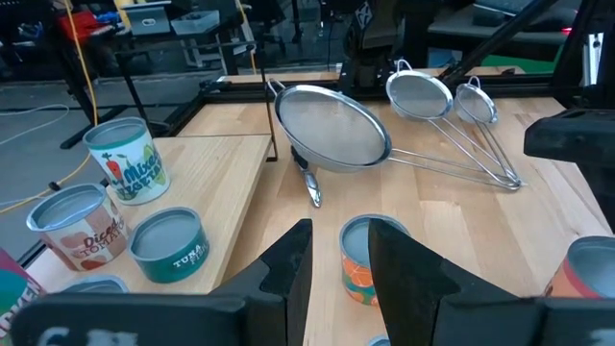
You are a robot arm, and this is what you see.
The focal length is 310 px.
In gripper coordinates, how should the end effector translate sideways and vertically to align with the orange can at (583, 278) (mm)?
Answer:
Right: 176 mm, down: 81 mm
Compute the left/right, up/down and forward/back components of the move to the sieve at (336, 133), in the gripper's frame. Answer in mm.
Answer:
Right: 29 mm, down: 45 mm, forward: 372 mm
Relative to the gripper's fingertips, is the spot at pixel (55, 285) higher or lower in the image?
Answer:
Lower
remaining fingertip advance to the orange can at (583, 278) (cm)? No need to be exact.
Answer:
8 cm
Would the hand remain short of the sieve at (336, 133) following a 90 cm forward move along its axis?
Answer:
No
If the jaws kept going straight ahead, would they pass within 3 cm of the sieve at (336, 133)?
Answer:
No
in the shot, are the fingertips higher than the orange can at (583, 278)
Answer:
Yes
